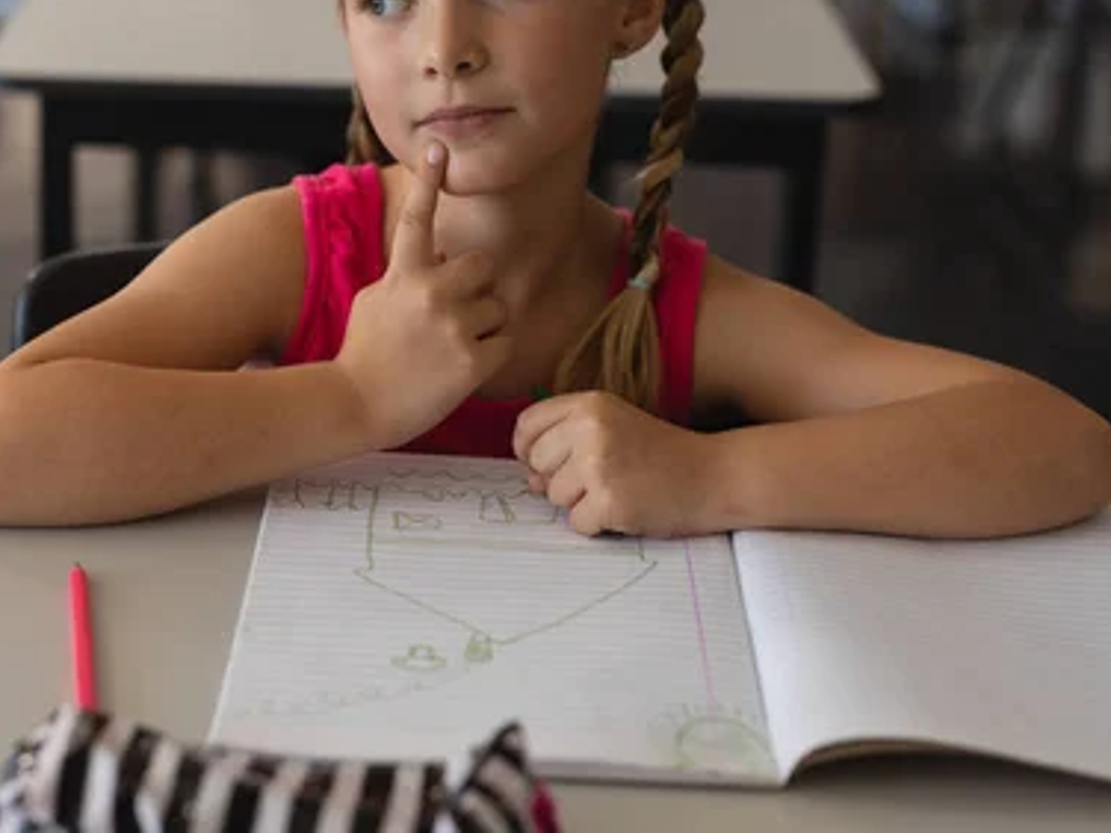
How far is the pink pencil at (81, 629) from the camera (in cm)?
91.9
